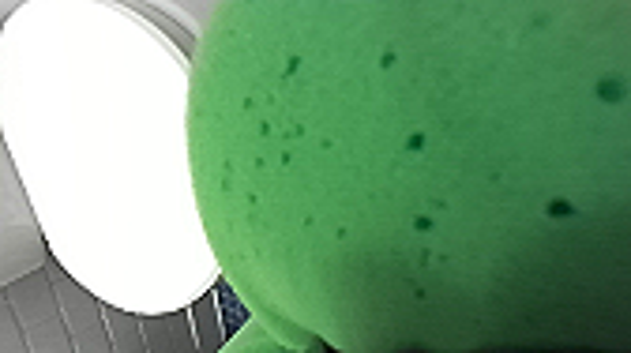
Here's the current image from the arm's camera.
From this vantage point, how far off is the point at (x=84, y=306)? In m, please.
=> 0.851
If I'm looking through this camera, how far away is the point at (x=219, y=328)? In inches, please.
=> 48.1
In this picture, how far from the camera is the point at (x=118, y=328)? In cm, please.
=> 92.9
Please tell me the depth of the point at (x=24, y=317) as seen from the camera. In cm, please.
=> 75.1
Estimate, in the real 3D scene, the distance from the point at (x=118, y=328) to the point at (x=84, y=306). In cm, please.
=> 13.0
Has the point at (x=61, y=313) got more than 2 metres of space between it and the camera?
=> No.
